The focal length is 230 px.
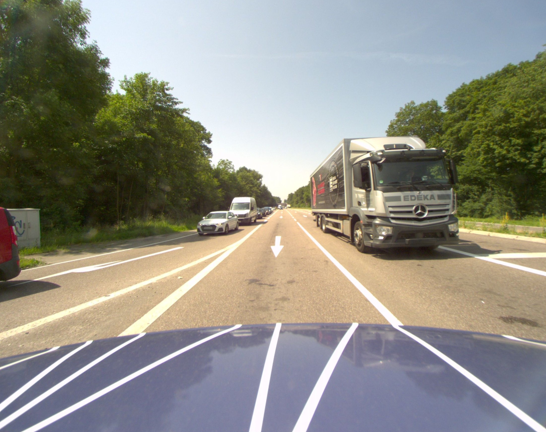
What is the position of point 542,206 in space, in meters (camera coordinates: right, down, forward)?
(26.82, -0.97, 21.63)

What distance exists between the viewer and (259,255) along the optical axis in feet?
26.0

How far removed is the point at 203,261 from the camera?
24.5 feet

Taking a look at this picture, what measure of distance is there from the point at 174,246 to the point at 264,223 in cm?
1255

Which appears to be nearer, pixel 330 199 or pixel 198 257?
pixel 198 257

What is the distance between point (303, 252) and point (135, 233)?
11.0 m

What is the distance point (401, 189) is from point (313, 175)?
9014 millimetres

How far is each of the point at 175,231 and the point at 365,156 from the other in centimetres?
1406

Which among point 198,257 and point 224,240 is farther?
point 224,240

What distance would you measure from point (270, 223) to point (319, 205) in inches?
393

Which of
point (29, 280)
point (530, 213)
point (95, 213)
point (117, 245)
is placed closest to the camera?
point (29, 280)

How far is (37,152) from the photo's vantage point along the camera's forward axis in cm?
1202

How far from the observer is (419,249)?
608 cm

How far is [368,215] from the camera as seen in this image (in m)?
6.46

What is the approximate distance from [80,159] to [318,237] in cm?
1370

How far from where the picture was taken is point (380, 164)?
6448 millimetres

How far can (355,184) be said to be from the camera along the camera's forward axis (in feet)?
21.8

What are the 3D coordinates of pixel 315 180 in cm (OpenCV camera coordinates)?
(271, -223, 1403)

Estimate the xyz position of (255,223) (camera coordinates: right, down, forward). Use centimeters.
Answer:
(-175, 73, 2381)

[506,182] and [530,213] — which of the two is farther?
[506,182]

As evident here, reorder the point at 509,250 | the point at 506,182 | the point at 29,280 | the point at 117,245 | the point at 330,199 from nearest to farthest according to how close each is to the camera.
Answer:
the point at 29,280 → the point at 509,250 → the point at 330,199 → the point at 117,245 → the point at 506,182

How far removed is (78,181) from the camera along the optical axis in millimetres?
13744

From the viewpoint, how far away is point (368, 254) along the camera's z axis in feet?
24.2
